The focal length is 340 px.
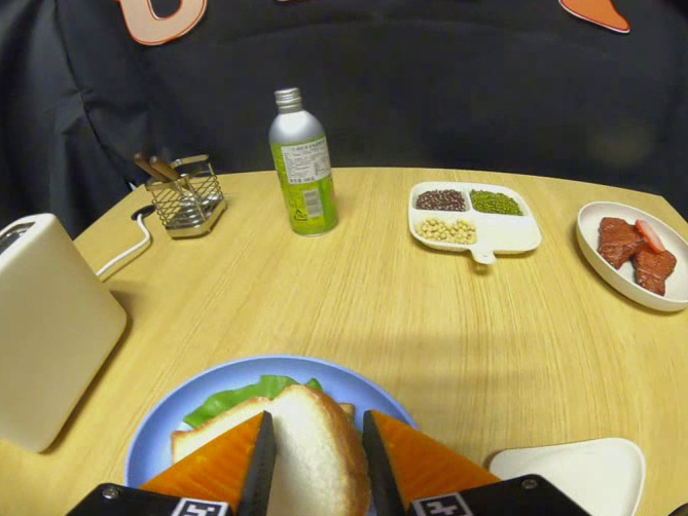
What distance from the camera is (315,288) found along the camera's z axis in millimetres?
333

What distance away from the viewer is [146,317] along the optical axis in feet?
1.021

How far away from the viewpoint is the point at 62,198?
662mm

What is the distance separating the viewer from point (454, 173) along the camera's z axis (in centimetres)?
52.3

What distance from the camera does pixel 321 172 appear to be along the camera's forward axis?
36.0cm

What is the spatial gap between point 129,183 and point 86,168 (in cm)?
15.6

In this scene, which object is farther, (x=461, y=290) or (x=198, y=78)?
(x=198, y=78)

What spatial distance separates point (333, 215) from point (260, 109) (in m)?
0.393

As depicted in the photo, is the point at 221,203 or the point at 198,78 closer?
the point at 221,203

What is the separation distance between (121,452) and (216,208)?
0.386 m

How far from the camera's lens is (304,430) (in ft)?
0.415

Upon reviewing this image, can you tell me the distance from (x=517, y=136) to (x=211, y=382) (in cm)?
60.7

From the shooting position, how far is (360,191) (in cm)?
50.2

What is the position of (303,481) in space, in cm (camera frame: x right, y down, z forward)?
(-1.4, 10.4, 10.8)

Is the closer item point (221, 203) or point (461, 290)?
point (461, 290)

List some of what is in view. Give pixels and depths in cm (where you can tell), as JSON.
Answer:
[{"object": "blue plate", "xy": [154, 456], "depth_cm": 15.9}, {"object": "round wooden table", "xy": [430, 328], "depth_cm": 27.3}, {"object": "white toaster", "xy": [19, 334]}, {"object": "green bottle", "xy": [302, 170], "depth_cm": 35.0}, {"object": "leafy greens", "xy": [237, 398]}]

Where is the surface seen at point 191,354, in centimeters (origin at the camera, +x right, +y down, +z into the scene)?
(-13.6, 9.8, 26.9)

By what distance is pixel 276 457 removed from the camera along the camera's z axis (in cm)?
11.8
